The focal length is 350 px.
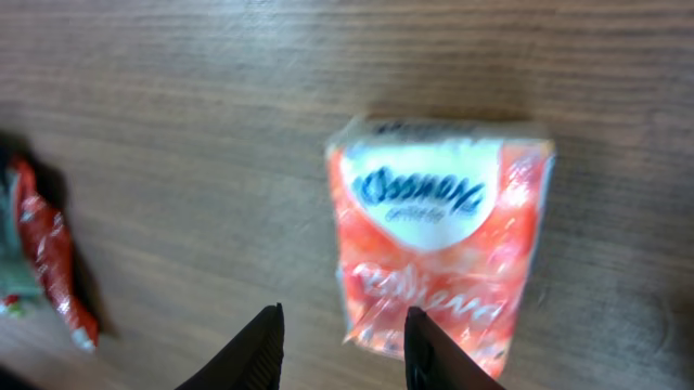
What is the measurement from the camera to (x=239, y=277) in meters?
0.173

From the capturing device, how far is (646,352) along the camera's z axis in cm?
11.0

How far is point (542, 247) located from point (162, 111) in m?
0.151

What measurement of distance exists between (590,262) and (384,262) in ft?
0.210

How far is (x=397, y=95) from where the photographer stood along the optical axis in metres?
0.106

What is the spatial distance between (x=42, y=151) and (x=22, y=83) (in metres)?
0.037

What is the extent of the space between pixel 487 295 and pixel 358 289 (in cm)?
3.6

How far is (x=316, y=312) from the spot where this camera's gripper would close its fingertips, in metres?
0.072

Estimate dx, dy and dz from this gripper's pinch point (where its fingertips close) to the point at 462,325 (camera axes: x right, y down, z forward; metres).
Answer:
(0.033, 0.002, 0.003)

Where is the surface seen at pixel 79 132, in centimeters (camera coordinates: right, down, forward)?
(-13.0, -3.0, 17.2)

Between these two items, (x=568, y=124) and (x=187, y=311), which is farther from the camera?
(x=187, y=311)

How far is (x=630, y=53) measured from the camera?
3.19 inches

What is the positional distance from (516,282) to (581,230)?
0.032 metres

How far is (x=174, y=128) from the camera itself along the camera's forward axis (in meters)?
0.147

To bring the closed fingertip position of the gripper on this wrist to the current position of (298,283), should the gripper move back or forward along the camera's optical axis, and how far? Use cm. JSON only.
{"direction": "forward", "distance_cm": 6.3}

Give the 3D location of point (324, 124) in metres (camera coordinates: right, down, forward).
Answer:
(-0.006, -0.024, 0.119)

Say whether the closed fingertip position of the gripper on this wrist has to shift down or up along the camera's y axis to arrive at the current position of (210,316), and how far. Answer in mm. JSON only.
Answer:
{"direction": "down", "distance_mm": 35}

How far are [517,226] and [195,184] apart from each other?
131 millimetres

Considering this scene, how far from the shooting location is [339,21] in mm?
103

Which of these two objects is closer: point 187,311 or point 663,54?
point 663,54

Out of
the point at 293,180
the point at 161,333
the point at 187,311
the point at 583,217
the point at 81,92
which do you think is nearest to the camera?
the point at 583,217

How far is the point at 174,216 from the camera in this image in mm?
172

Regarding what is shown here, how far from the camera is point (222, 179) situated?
0.488 ft

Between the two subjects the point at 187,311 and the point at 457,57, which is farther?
the point at 187,311

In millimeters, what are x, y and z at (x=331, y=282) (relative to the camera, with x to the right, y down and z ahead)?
(-5, 38, 150)

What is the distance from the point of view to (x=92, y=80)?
0.502ft

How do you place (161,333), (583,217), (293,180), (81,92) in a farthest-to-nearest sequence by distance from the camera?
(161,333), (81,92), (293,180), (583,217)
